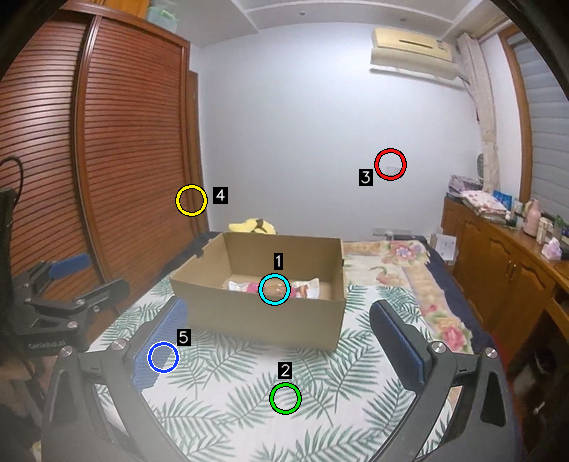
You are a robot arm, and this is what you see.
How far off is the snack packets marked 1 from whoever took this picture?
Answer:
around 0.48 m
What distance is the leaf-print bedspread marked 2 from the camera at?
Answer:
around 0.26 m
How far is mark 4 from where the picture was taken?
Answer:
around 1.25 m
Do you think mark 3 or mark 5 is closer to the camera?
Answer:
mark 5
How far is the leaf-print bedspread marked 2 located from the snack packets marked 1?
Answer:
around 0.25 m
